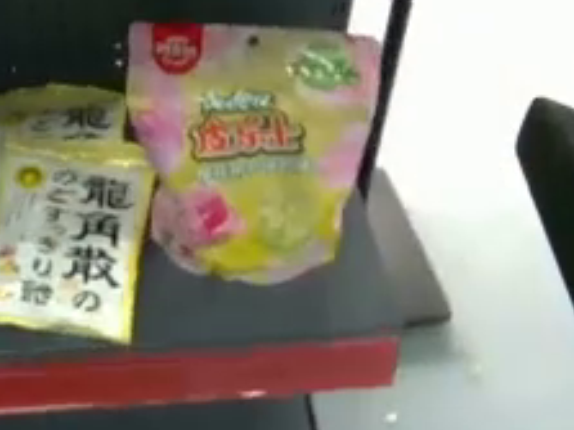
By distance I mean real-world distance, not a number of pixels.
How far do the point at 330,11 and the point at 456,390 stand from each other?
631 millimetres

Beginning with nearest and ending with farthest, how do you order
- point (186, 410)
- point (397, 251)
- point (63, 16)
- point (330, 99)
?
point (330, 99) → point (63, 16) → point (186, 410) → point (397, 251)

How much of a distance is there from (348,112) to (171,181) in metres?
0.14

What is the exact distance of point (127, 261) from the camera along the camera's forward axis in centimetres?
65.7

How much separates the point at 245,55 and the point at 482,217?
0.91 meters

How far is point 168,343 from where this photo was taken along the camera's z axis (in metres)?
0.64

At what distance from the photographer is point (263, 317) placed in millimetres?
661

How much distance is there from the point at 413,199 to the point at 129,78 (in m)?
0.90

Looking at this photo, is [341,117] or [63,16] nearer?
[341,117]

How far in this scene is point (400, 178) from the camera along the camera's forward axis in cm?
145.3

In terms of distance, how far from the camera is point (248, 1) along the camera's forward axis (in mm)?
764

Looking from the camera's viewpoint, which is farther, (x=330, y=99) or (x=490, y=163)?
(x=490, y=163)

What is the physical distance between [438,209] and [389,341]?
2.574 ft

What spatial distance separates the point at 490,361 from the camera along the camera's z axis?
1256 millimetres

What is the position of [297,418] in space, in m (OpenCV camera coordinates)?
(0.009, 0.250, 1.079)

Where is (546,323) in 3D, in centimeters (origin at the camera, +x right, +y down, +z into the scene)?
(36.3, 15.2, 131.0)

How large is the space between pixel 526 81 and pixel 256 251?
3.672ft

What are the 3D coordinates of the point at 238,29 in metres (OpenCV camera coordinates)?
(-0.033, -0.126, 0.573)

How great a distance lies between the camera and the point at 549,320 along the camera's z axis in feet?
4.31

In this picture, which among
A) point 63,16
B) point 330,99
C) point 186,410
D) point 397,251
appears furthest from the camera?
point 397,251

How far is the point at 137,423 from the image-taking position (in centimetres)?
103.3

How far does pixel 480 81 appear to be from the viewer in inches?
64.11

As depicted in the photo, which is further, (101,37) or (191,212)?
(101,37)
